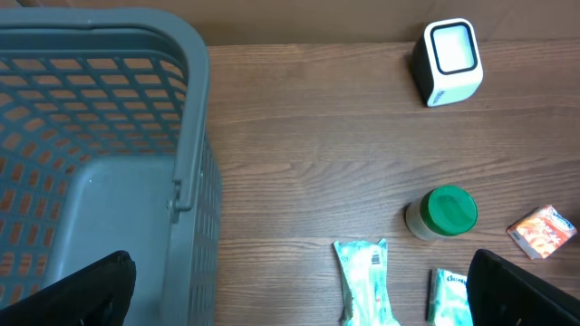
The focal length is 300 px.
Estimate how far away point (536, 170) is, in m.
0.494
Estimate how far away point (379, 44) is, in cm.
58.5
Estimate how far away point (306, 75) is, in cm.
56.0
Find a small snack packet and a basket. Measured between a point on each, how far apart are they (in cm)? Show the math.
Small snack packet: pixel (540, 232), depth ≈ 43.4 cm
Basket: pixel (111, 179), depth ≈ 47.8 cm
Offset in the image plane ≈ 66.9 cm
Depth offset = 47.8 - 43.4 = 4.4 cm
Distance = √(offset in the image plane² + depth offset²) = √(66.9² + 4.4²) = 67.0 cm
